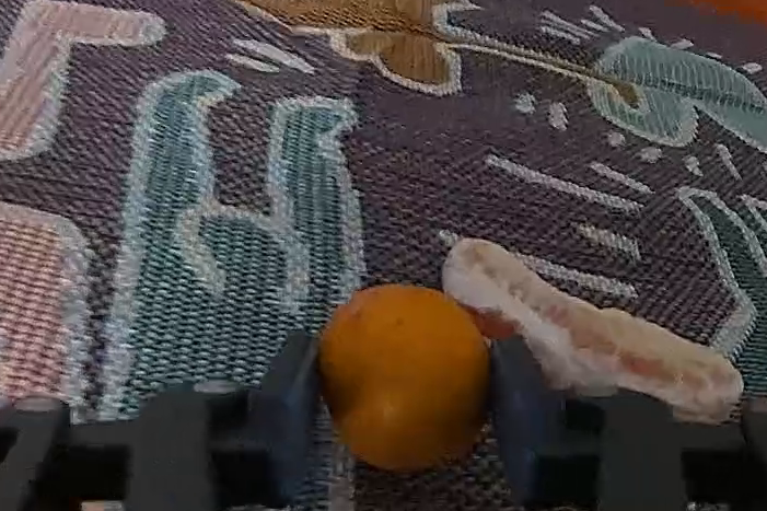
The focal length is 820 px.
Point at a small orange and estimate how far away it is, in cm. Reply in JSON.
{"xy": [404, 355], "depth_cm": 13.0}
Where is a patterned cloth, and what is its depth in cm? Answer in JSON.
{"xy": [69, 137], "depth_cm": 22.3}
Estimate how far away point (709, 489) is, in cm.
9.0
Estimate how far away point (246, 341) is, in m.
0.181
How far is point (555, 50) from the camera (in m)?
0.360
